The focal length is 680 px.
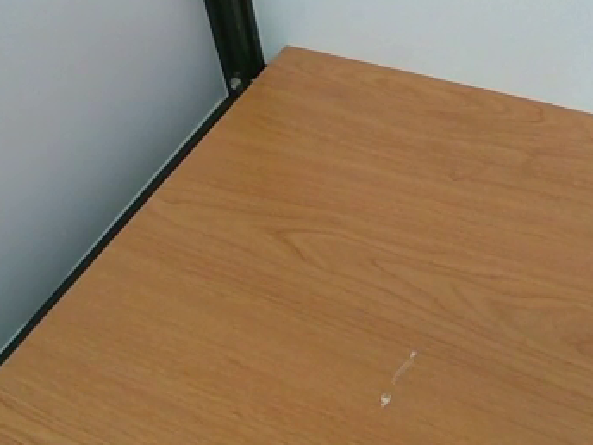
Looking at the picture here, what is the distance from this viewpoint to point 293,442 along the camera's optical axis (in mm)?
356

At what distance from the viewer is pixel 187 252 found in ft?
1.516

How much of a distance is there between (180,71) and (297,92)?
0.103m

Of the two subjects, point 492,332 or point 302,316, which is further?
point 302,316

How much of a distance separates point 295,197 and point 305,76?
14.2cm

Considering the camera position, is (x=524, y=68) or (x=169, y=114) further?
(x=169, y=114)

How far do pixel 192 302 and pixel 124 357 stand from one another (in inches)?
2.11

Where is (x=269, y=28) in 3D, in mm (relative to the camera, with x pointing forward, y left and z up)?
(613, 23, 169)

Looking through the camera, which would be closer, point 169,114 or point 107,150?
point 107,150

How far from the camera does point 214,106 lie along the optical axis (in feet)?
2.116

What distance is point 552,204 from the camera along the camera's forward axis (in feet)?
1.474

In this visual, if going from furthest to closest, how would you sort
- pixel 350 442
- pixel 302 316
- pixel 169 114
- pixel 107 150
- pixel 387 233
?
pixel 169 114, pixel 107 150, pixel 387 233, pixel 302 316, pixel 350 442

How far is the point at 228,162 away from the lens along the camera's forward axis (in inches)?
20.46

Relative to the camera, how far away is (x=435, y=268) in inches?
16.76

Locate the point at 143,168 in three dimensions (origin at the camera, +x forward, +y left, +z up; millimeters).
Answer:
(580, 127, 44)

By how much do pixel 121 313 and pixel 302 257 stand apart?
12.1 cm

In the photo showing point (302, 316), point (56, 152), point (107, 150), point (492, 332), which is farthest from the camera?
point (107, 150)

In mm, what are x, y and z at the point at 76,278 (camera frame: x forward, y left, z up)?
(505, 161, -42)

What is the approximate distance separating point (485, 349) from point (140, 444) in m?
0.202

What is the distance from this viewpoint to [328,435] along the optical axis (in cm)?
35.7

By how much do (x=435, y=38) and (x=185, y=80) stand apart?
21.5 centimetres

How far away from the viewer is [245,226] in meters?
0.472

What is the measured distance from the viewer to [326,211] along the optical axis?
472 mm
